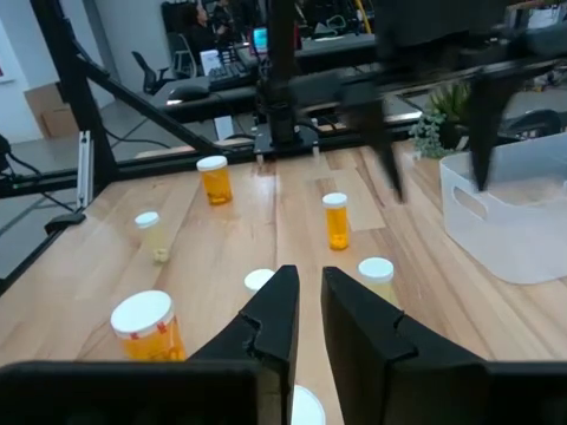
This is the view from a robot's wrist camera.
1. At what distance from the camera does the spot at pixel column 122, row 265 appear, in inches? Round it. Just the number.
18
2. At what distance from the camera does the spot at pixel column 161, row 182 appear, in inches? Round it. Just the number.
28
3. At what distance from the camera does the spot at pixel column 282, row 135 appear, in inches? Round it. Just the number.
29
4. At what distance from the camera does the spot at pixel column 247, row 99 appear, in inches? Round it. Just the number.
32
